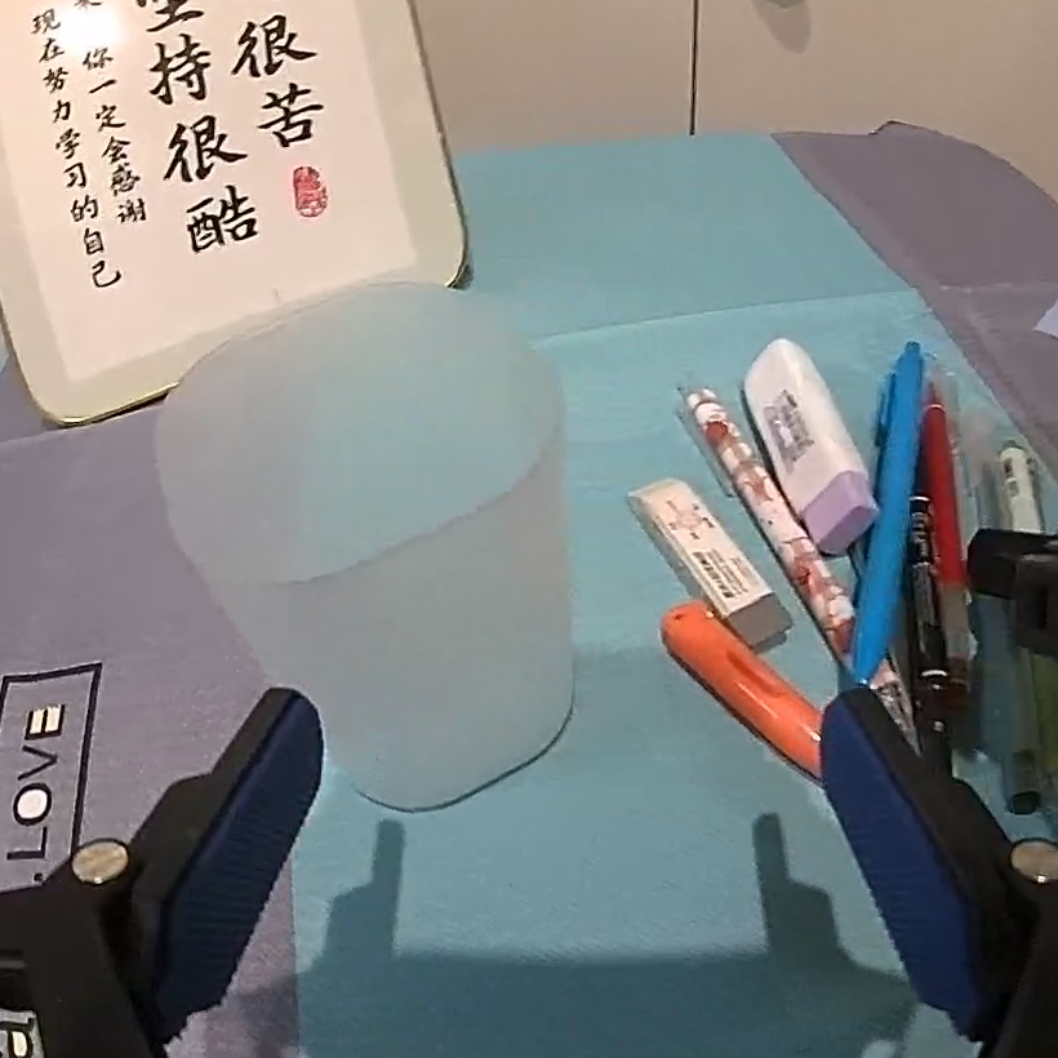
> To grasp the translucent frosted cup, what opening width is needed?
64 mm
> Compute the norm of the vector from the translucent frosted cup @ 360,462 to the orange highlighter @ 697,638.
92 mm
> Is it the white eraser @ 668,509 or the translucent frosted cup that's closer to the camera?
the translucent frosted cup
